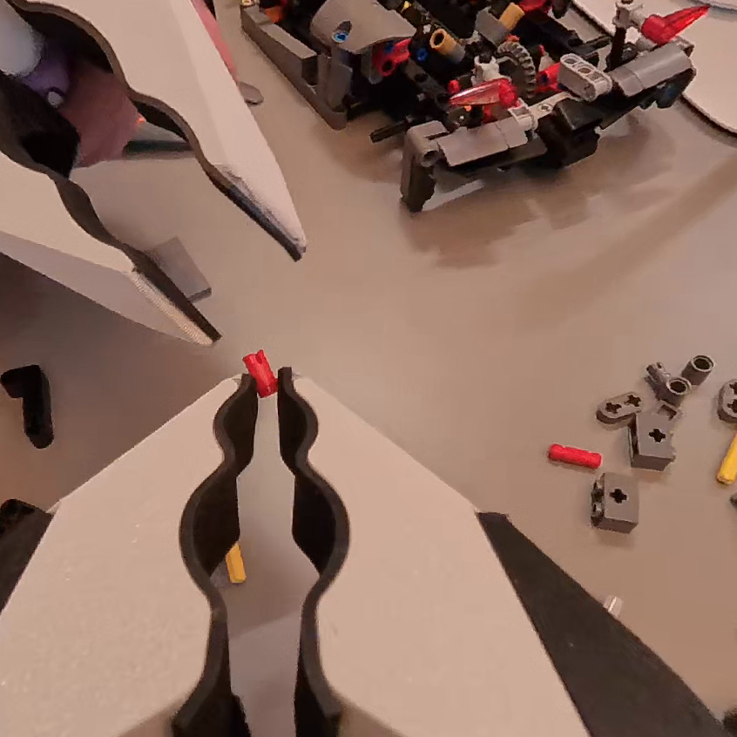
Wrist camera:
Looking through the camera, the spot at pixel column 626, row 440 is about 24.2 cm away.
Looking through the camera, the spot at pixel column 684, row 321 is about 27.2 cm away.
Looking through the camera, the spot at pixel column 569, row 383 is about 25.4 cm away.
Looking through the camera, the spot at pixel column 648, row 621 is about 20.5 cm away.
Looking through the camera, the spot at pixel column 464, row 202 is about 30.7 cm away.
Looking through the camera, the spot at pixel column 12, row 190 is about 15.4 cm away.
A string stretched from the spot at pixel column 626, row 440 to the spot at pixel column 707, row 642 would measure 6.6 cm.
